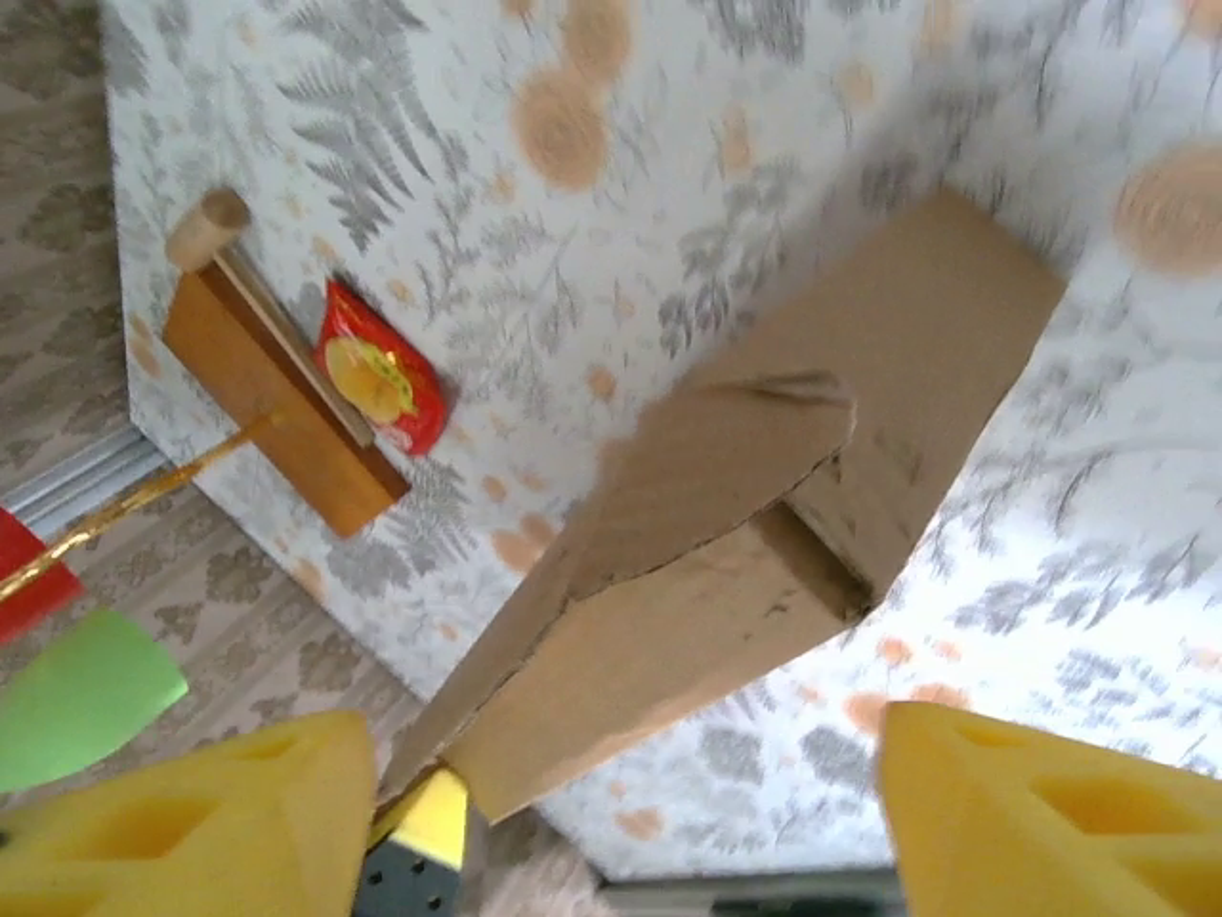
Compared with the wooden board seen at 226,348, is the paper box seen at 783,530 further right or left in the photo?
right
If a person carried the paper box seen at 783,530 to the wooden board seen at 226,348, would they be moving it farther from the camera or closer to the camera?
farther
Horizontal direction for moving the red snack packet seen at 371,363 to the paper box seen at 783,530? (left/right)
right
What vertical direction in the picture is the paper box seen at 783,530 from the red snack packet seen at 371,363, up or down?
down
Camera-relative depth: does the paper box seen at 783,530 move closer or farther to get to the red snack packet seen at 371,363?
farther
